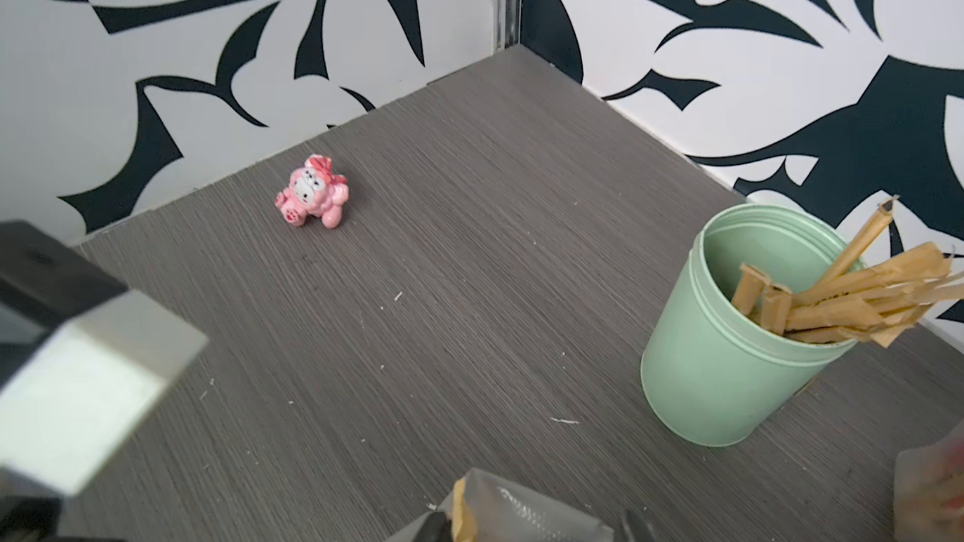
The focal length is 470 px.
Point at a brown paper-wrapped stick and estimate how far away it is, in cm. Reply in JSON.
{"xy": [844, 309], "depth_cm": 21.1}
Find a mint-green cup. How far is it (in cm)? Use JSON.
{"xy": [723, 371], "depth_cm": 30.0}
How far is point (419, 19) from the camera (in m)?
0.65
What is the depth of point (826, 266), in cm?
31.7
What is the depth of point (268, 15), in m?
0.52
